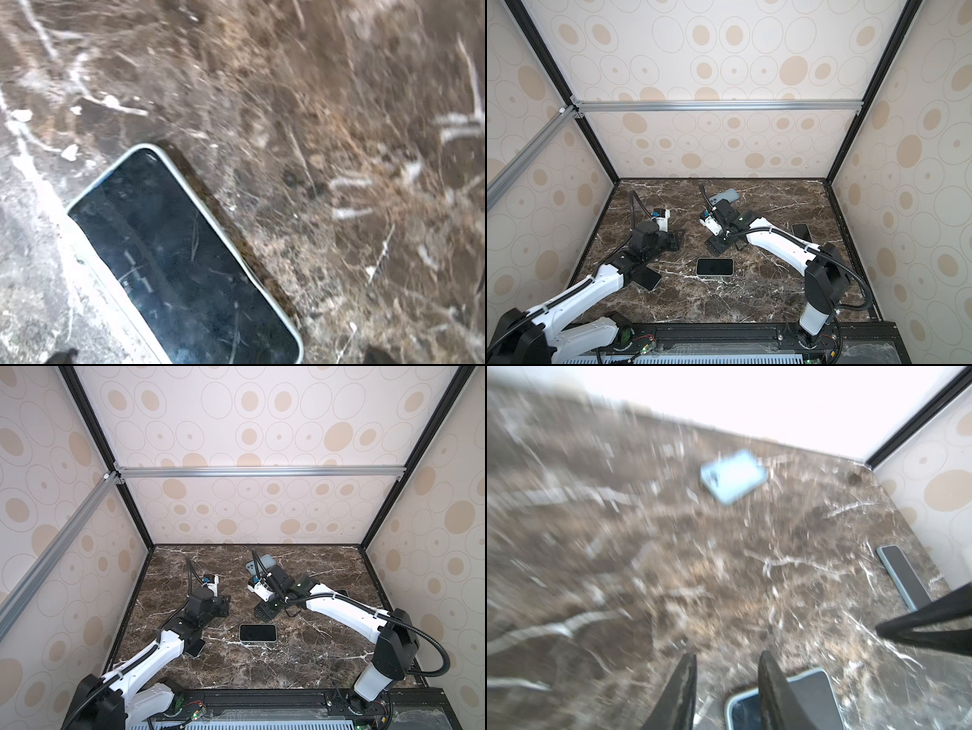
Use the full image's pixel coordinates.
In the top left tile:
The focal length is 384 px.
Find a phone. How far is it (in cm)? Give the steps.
Location: (184, 281)
Edges: (130, 323), (235, 245)
Apparent span = √((235 - 130)² + (323 - 245)²) = 131 px
Real span ≈ 7.7 cm
Distance = focal length · real span / apparent span = 384 · 7.7 / 131 = 22.6 cm
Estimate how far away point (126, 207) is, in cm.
22.6
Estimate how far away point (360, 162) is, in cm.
22.4
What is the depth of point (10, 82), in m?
0.245
